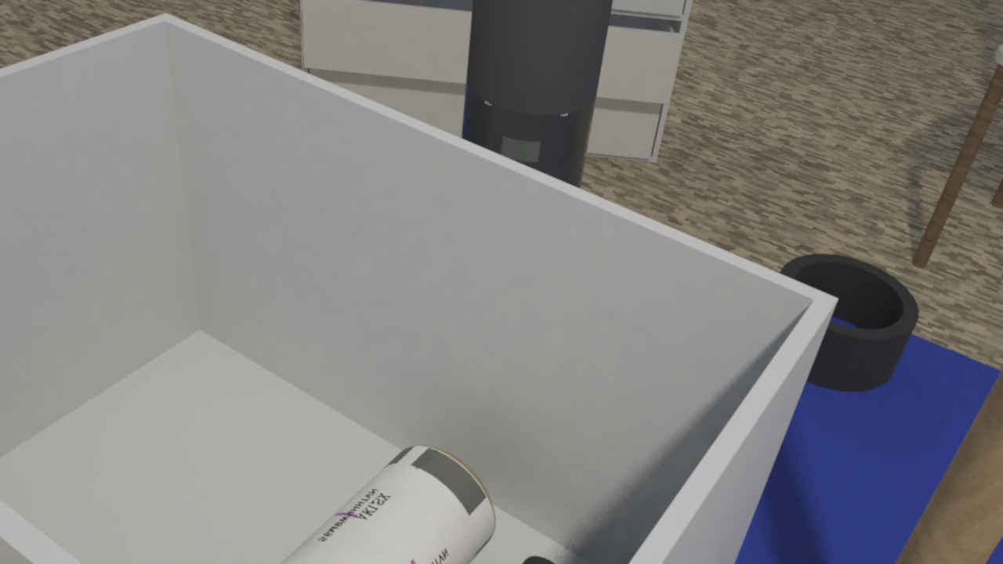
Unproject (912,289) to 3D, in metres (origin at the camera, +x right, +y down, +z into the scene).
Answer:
(0.797, 0.014, 1.892)

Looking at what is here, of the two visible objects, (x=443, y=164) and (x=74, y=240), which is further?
(x=74, y=240)

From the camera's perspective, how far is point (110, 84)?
510 millimetres

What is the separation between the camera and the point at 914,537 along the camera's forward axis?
0.402 metres

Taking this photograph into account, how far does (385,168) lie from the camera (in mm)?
480

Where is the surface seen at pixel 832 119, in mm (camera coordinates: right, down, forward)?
(833, -409, 2455)

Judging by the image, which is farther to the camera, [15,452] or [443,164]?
[15,452]

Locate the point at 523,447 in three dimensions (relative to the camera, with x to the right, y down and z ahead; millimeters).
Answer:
(12, 88, 520)

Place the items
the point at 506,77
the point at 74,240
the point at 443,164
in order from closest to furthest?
the point at 443,164
the point at 74,240
the point at 506,77

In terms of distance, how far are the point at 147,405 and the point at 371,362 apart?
14.8 cm

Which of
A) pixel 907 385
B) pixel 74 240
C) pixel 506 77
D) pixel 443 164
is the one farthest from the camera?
pixel 907 385

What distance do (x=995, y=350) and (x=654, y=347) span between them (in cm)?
156.5

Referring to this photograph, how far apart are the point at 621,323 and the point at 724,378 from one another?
0.169 ft

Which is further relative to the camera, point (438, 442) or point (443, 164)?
point (438, 442)

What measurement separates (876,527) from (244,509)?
0.367m

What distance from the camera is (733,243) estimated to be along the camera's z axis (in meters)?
1.959

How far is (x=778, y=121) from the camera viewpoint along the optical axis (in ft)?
7.930

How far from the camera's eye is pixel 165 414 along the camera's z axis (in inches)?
23.22

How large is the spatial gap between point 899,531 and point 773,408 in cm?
28.9

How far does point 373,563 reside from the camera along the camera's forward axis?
0.444 meters

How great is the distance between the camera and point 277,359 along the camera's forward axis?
617 millimetres

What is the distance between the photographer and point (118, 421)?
1.908ft

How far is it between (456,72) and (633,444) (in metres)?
1.607
